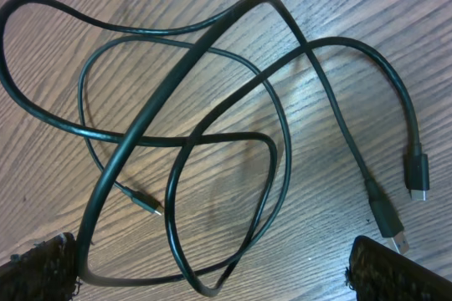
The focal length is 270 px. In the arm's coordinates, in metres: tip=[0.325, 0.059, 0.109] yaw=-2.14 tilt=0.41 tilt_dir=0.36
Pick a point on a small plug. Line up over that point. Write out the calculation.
Small plug: pixel (416, 159)
Where the gripper would land: (271, 170)
Offset right in the picture ≈ 0.090 m
Offset up in the picture ≈ 0.016 m
Picture right, in the arm's axes = (cos(yaw), sin(yaw)) = (cos(-2.14), sin(-2.14)) = (-0.539, -0.842)
Picture up, in the arm's axes = (-sin(yaw), cos(yaw)) = (0.842, -0.539)
Move = offset right · picture right + offset up · picture up = 0.090 · (-0.539, -0.842) + 0.016 · (0.842, -0.539) = (-0.035, -0.084) m
Target = tip + move = (0.325, 0.059) + (-0.035, -0.084) = (0.290, -0.025) m
Length of the move = √((-0.035)² + (-0.084)²) = 0.091 m
Lined up before the move (within 0.02 m)? 0.091 ≥ 0.02, so no
